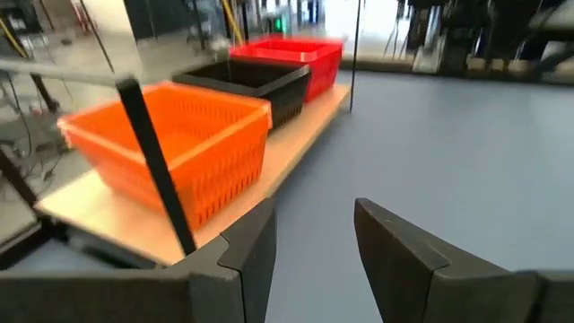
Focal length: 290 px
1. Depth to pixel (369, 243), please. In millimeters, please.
About 90 millimetres
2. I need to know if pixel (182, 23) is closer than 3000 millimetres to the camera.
Nope
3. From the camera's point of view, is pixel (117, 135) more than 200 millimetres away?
Yep
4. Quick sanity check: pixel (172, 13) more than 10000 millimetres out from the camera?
Nope
